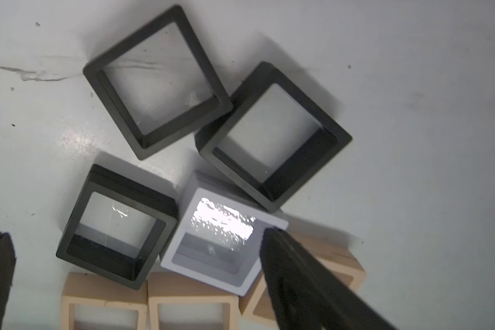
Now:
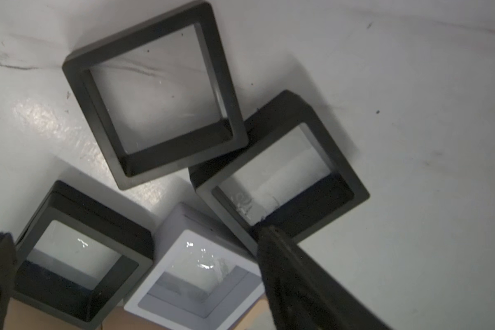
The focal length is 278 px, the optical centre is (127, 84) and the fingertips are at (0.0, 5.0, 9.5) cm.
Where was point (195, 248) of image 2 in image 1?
[213, 206]
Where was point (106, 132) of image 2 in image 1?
[123, 118]
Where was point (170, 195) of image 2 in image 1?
[185, 165]
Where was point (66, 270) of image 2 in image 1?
[110, 241]
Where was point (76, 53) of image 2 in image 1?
[91, 61]
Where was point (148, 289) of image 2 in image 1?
[177, 245]
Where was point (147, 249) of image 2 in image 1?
[171, 211]
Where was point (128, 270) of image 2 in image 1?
[159, 231]
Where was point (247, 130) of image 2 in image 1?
[232, 98]
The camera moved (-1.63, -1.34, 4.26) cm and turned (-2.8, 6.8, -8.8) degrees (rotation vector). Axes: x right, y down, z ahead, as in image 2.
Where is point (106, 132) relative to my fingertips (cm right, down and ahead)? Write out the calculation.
In image 1: (123, 118)
Lens distortion: small
Without the rotation = (123, 118) rotated by (2.8, -6.8, 8.8) degrees = (86, 101)
Shift in y = 101 − 132 = -31 px
Pixels from centre = 101 − 84 = 17 px
Depth = (focal length × move down − pixels from centre × move ahead) / shift = (278 × (-1.34) − 17 × 4.26) / (-31) = (-372.52 − 72.42) / (-31) = -444.94 / (-31) = 14.4 cm
Right of the camera = (x − centre x) × depth / focal length = (106 − 127) × 14.4 / 278 = -1.1 cm
Down from the camera = (y − centre y) × depth / focal length = (132 − 84) × 14.4 / 278 = 2.5 cm
Offset = (right, down, depth) − fingertips = (-1.1, 2.5, 14.4) − (0.0, 5.0, 9.5) = (-1.1, -2.5, 4.9) cm
Between the fingers? no
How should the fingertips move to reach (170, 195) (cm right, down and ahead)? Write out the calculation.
In image 1: (185, 165)
Lens distortion: small
Without the rotation = (185, 165) rotated by (2.8, -6.8, 8.8) degrees = (139, 155)
Shift in y = 155 − 195 = -40 px
Pixels from centre = 155 − 84 = 71 px
Depth = (focal length × move down − pixels from centre × move ahead) / shift = (278 × (-1.34) − 71 × 4.26) / (-40) = (-372.52 − 302.46) / (-40) = -674.98 / (-40) = 16.9 cm
Right of the camera ≈ 2.6 cm
Down from the camera ≈ 6.3 cm
Offset = (right, down, depth) − fingertips = (2.6, 6.3, 16.9) − (0.0, 5.0, 9.5) = (2.6, 1.3, 7.4) cm
Between the fingers? no
